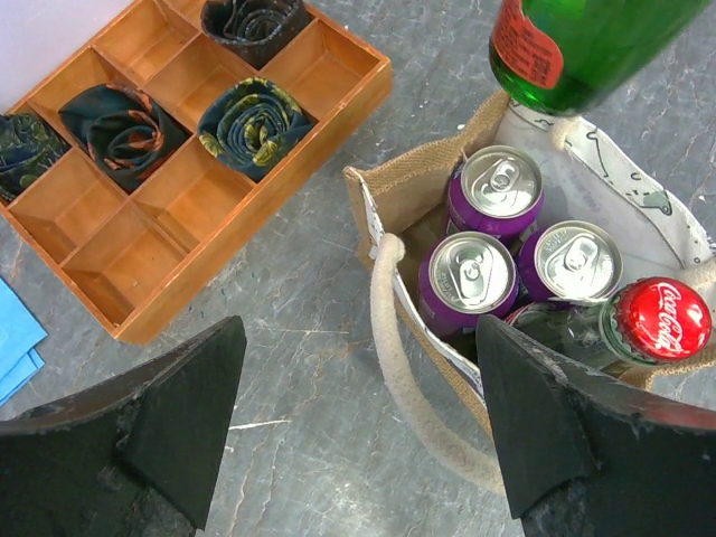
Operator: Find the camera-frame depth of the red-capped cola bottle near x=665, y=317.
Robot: 13.4 cm
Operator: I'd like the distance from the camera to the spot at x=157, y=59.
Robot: 48.1 cm
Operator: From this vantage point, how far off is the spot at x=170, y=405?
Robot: 9.2 cm
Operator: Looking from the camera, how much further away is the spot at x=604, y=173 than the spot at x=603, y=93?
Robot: 9.8 cm
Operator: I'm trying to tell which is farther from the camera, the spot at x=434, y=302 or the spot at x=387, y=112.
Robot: The spot at x=387, y=112
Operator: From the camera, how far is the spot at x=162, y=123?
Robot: 37.7 cm
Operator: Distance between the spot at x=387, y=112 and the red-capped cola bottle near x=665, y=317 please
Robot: 36.2 cm
